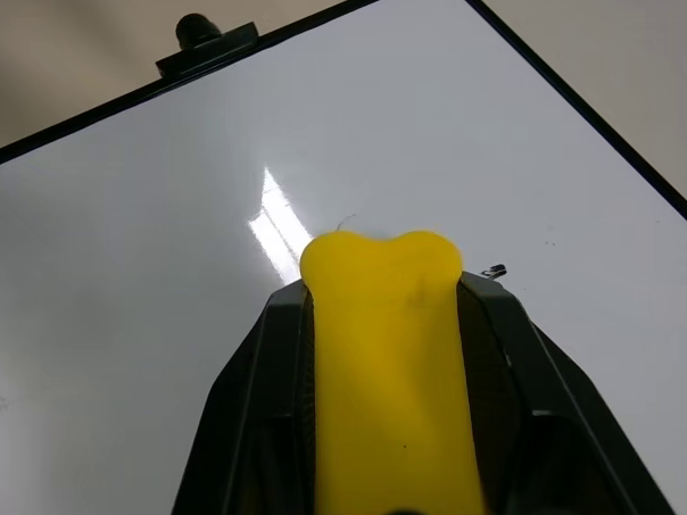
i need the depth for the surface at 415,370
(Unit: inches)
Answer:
Estimated at 3.3 in.
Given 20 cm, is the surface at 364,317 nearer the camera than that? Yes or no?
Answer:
Yes
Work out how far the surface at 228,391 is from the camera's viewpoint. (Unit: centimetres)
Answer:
Around 6.7 cm.
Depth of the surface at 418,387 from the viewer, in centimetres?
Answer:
Estimated at 8.2 cm.
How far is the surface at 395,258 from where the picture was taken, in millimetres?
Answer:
The depth is 96 mm.
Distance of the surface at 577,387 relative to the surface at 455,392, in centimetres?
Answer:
It comes to 2.2 cm.
